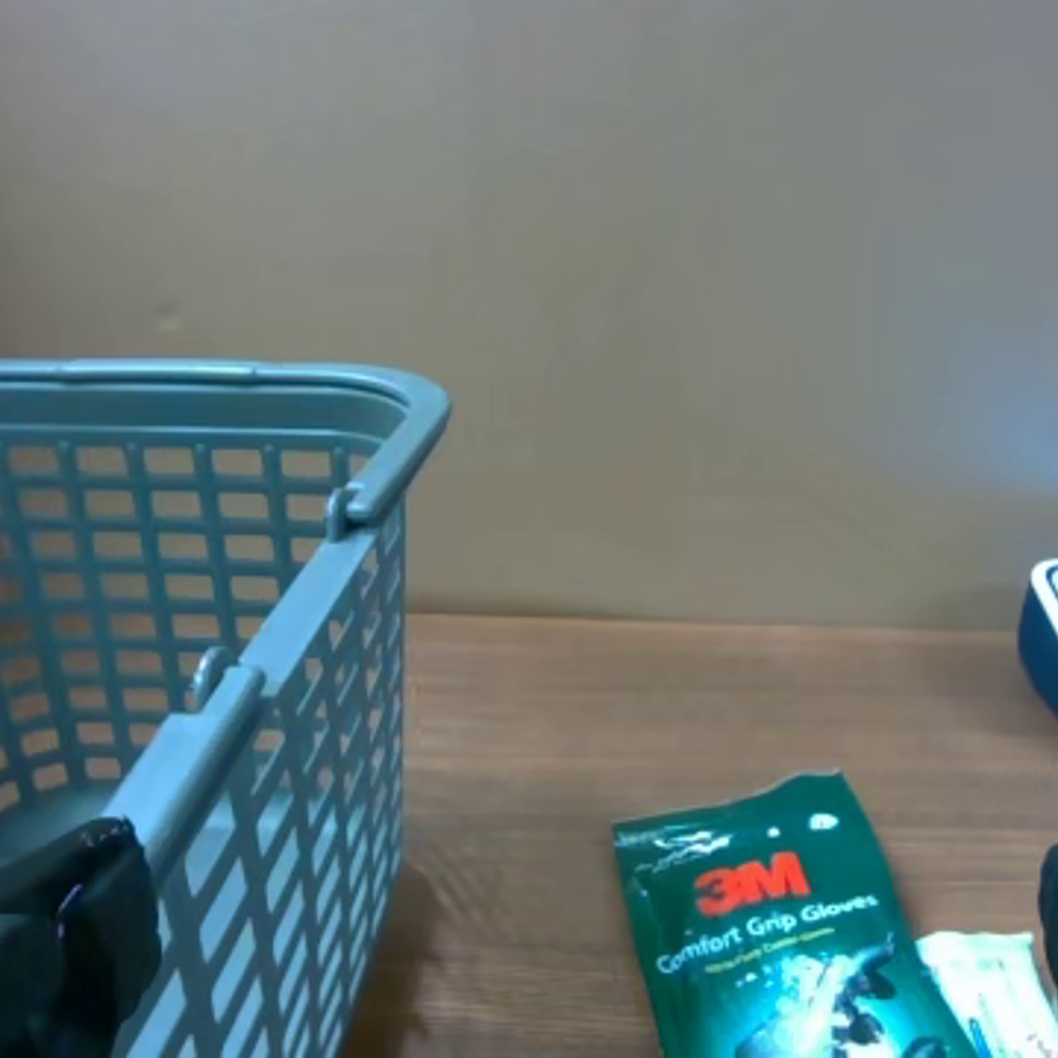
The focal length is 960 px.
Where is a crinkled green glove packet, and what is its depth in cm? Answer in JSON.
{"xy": [777, 956], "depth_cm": 44.5}
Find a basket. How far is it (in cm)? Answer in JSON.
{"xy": [1, 545], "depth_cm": 51.2}
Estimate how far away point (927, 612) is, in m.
0.78
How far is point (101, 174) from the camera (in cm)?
67.2
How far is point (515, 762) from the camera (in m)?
0.63
